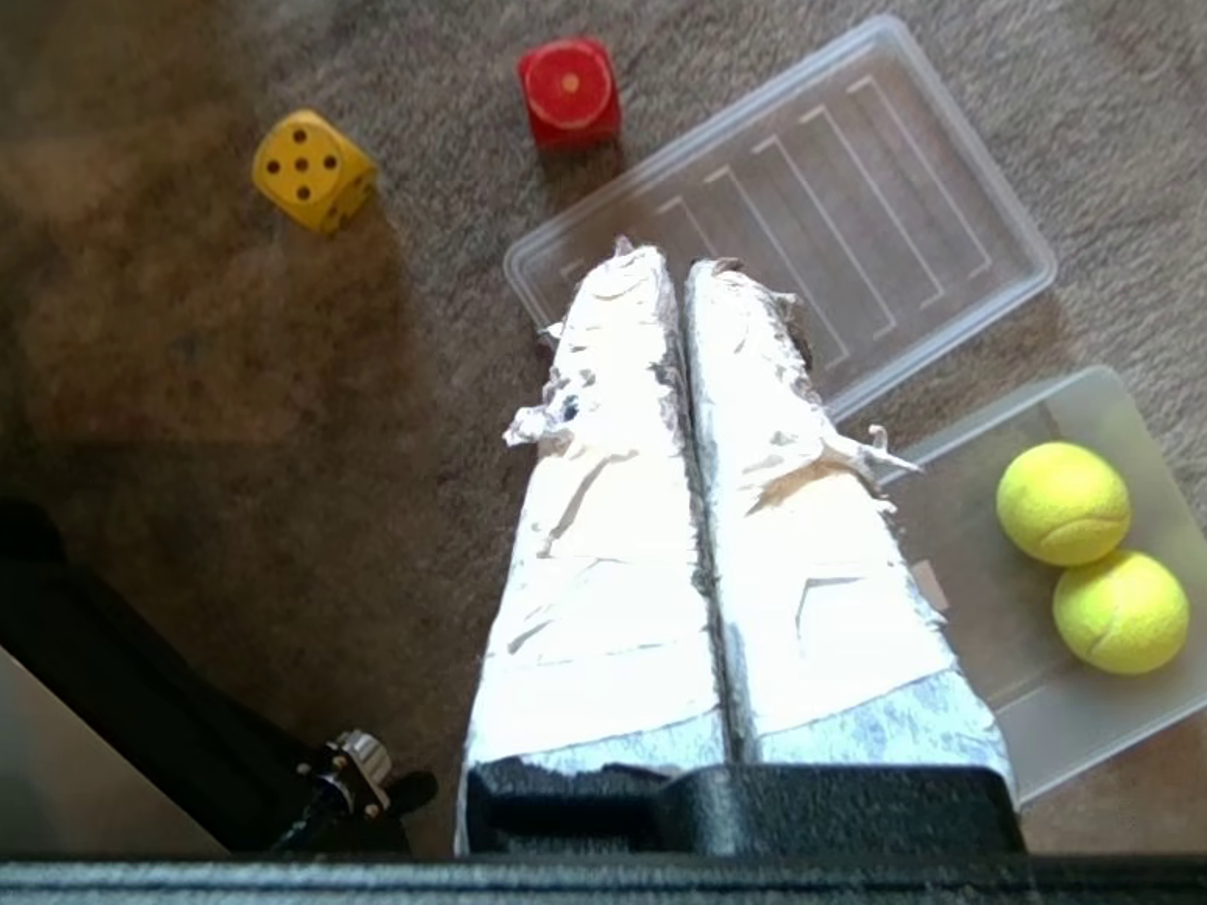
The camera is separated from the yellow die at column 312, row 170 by 54 centimetres.
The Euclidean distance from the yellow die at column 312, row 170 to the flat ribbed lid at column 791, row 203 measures 27 centimetres.
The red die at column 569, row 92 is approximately 5 centimetres in width.
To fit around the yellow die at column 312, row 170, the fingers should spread 6 centimetres.
